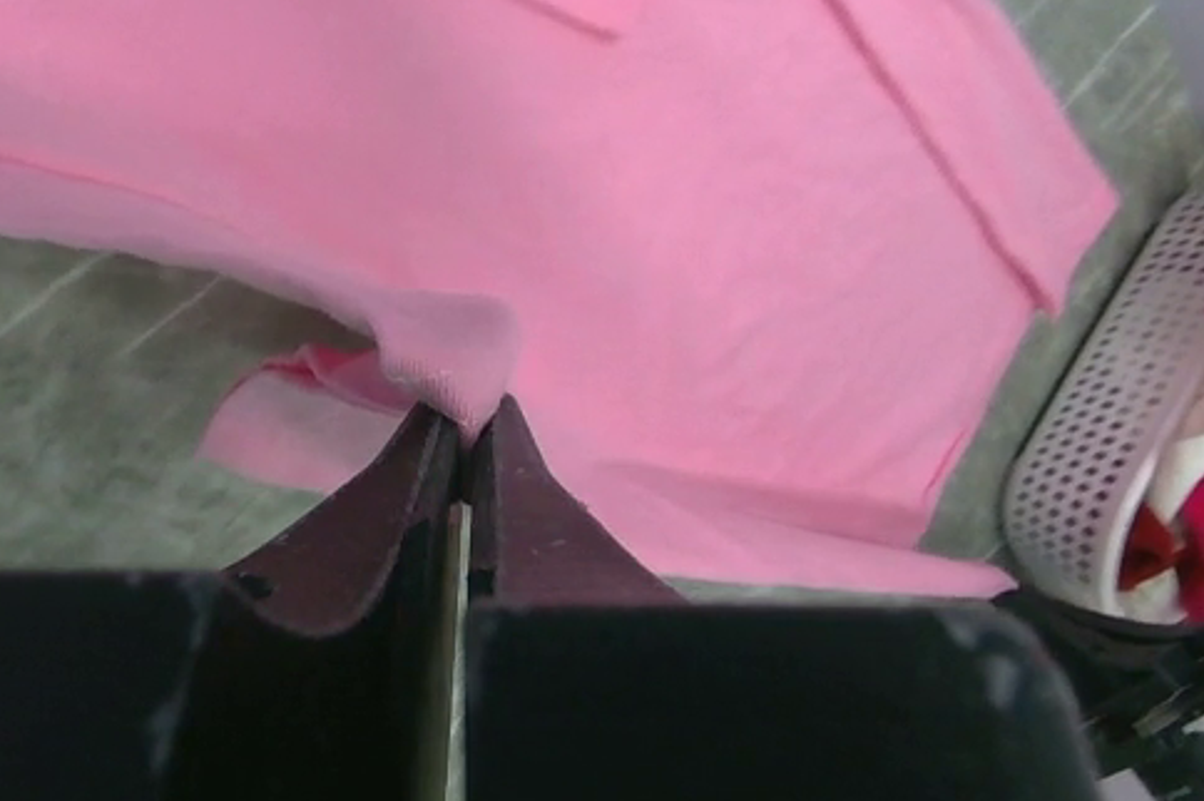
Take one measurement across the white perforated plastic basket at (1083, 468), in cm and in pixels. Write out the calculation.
Real size: about 7.4 cm
Edge pixels: (1076, 363), (1185, 405)
Size in the image = sqrt((1185 - 1076)^2 + (405 - 363)^2) = 117 px
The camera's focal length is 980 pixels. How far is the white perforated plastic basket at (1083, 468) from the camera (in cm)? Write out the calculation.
Distance from the camera = focal length * real size / size in the image = 980 * 7.4 / 117 = 62.0 cm
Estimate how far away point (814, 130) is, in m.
0.467
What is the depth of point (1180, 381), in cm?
60.1
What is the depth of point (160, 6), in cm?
29.1
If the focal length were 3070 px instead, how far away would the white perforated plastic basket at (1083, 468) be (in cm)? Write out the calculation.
Distance from the camera = focal length * real size / size in the image = 3070 * 7.4 / 117 = 194.2 cm
